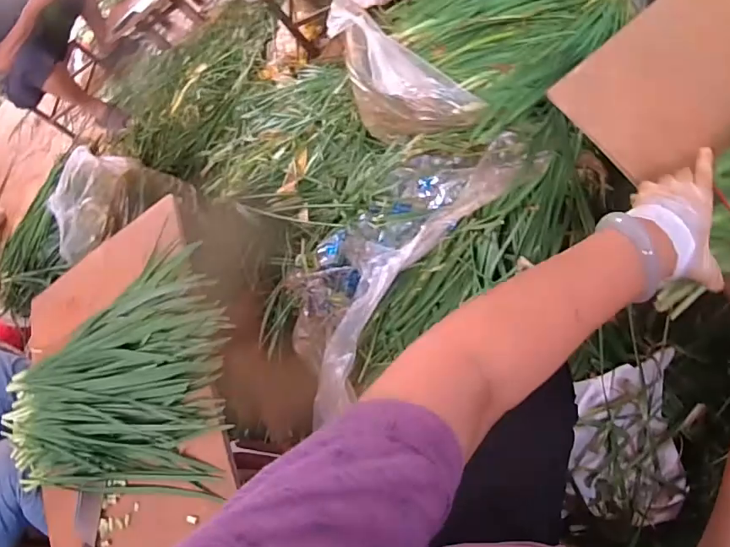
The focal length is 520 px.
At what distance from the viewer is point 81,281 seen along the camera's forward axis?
2.880ft

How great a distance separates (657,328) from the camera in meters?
0.71

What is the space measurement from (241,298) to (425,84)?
698mm

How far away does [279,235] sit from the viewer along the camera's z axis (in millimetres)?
1174

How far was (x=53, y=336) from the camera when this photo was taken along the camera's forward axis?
866 mm

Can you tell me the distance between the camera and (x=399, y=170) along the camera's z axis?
3.176 ft

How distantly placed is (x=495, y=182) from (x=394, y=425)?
2.080 ft

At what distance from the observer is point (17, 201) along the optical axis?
1.98 meters

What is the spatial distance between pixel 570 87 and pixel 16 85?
1871mm

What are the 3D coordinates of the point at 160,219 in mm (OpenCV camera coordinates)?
(-342, -86, 824)

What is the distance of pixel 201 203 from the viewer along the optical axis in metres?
1.34

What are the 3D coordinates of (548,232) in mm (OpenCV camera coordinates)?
(270, -53, 729)

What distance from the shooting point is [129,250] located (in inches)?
33.02

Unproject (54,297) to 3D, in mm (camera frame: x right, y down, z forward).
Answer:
(-612, 68, 906)

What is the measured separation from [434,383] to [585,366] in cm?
49.6

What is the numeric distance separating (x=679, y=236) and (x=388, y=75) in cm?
50.9

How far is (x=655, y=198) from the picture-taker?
414mm
